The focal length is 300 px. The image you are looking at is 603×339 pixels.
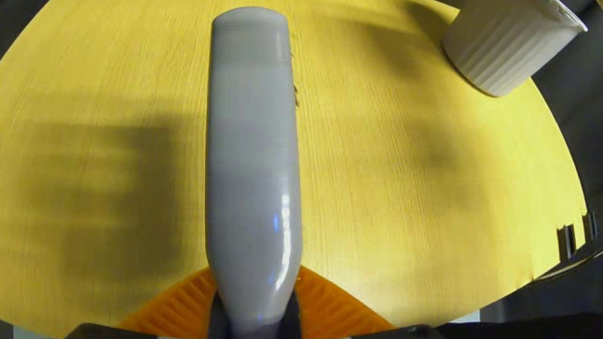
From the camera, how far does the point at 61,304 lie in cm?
16.8

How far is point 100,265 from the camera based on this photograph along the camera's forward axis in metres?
0.20

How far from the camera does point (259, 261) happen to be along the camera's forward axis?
0.342 feet

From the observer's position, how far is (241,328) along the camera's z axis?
0.10 metres

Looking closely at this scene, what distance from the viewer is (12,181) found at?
0.19m

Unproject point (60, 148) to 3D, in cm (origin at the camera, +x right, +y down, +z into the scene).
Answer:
(-23.2, -1.5, 21.9)

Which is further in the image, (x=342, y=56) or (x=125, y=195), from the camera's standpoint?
(x=342, y=56)

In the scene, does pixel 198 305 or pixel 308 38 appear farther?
pixel 308 38

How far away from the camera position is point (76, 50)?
264 mm

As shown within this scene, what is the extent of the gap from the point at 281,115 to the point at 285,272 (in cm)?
6.9

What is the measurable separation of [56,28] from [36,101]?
15.4 centimetres

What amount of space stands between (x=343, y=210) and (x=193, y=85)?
0.22 metres

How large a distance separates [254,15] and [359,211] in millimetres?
232

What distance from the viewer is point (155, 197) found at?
0.24m

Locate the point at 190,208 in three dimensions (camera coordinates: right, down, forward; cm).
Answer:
(-9.5, 4.0, 24.5)

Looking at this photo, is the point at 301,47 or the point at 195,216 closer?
the point at 195,216

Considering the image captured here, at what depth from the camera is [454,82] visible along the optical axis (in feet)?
1.50
